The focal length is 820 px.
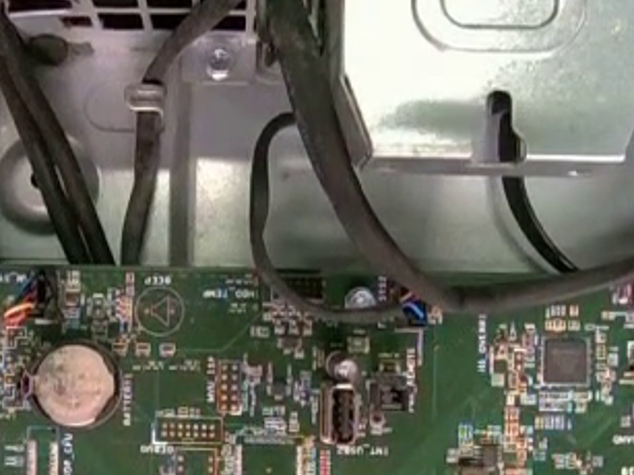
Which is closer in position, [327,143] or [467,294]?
[327,143]

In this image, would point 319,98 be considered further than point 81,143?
No

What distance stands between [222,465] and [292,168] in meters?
0.081

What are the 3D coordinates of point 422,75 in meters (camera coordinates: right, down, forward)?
(0.016, -0.025, 0.132)

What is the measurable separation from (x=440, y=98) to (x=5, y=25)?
0.128 meters

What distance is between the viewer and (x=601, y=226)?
23.3cm

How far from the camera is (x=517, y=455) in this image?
0.683ft

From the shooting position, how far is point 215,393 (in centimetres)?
20.2

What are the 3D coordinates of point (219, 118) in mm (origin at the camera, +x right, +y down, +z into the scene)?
(-27, -32, 226)

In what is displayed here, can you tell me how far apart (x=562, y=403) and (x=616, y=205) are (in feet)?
0.190

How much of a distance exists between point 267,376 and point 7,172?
0.091 meters

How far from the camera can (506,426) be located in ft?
0.685

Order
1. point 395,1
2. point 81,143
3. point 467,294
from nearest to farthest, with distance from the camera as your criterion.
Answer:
point 395,1
point 467,294
point 81,143

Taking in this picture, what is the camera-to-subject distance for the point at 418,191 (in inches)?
8.98

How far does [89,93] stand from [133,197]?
0.033 m

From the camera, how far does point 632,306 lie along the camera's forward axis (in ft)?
0.710

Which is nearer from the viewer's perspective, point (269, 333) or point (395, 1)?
point (395, 1)

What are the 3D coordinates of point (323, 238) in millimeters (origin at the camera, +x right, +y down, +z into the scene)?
(1, 1, 223)

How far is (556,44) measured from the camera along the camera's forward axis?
0.135 m

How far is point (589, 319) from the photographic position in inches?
8.47

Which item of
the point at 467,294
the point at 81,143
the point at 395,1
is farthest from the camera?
the point at 81,143

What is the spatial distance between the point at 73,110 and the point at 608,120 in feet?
0.478

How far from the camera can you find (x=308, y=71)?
13.9 centimetres
